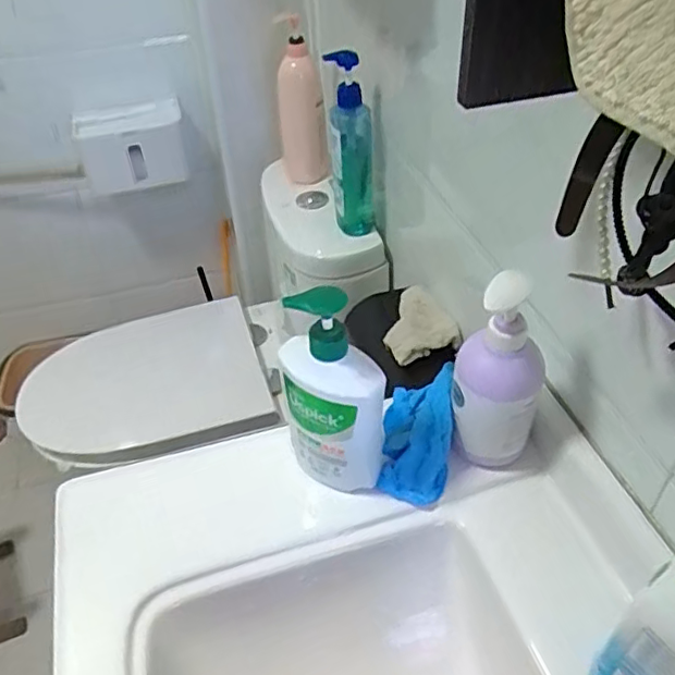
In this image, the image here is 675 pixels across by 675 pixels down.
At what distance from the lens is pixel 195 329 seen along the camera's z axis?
4.715ft

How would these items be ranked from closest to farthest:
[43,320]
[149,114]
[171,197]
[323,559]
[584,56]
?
1. [584,56]
2. [323,559]
3. [149,114]
4. [171,197]
5. [43,320]

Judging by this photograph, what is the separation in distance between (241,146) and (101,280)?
20.61 inches

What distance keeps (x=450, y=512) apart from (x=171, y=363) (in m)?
0.974

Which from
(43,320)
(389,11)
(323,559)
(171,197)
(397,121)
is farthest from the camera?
(43,320)

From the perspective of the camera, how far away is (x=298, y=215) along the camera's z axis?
112.9cm

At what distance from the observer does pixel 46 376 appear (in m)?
1.342

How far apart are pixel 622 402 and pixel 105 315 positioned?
1438 millimetres

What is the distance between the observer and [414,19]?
0.874 metres

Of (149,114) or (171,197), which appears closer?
(149,114)

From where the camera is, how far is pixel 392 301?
3.078 feet

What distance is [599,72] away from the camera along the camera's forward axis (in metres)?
0.279

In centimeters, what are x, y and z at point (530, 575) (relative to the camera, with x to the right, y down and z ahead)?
(17.6, 21.6, 58.7)

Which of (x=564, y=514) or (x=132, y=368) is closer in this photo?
(x=564, y=514)

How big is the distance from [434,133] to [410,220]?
0.138 metres

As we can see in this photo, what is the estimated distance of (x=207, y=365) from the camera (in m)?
1.463

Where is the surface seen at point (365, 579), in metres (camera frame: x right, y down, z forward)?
(0.025, 0.218, 0.581)

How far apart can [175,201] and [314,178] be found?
45.2cm

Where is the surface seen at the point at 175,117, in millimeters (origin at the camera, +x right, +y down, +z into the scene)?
(-328, -448, 1310)

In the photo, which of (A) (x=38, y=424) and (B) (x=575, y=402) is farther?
(A) (x=38, y=424)

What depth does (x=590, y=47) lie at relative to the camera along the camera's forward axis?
0.924ft

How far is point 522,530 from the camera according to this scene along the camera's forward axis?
593mm
